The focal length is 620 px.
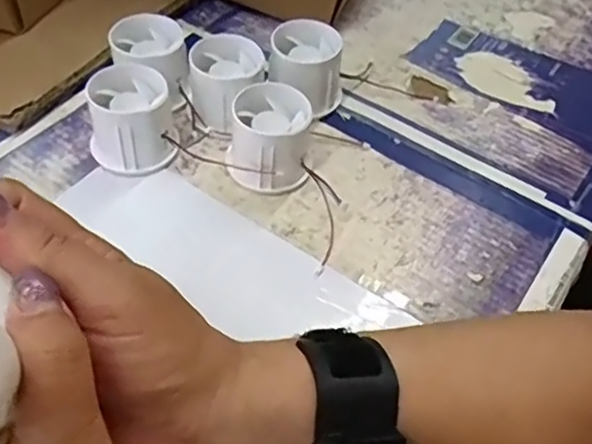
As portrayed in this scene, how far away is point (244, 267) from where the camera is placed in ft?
1.245

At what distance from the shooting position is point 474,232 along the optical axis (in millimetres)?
405

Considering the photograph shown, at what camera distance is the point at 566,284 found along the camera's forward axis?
1.262 ft

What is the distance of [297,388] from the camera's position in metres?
0.235

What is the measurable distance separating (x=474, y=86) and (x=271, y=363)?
34.6cm

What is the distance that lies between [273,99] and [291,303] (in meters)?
0.137

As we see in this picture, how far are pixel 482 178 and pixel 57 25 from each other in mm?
349

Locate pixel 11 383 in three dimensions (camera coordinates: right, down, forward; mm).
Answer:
(-80, 45, 174)

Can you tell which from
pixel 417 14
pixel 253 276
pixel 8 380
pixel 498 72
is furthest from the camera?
pixel 417 14

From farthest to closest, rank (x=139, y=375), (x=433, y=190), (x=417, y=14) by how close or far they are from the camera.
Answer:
(x=417, y=14)
(x=433, y=190)
(x=139, y=375)

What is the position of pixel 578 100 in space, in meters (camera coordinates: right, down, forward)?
(0.229, -0.099, 0.502)

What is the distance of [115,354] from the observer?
0.670 feet

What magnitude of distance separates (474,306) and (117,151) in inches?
9.61

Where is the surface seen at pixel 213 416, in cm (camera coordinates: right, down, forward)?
(-3.0, 7.0, 22.3)

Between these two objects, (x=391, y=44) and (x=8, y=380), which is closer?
(x=8, y=380)

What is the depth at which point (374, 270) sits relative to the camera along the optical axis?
0.381 m

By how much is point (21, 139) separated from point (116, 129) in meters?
0.088

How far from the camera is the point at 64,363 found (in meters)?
0.182

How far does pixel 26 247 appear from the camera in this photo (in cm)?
19.8

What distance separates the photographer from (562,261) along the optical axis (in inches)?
15.48

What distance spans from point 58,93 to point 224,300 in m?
0.203

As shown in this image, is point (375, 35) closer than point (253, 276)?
No

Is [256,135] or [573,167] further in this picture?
[573,167]
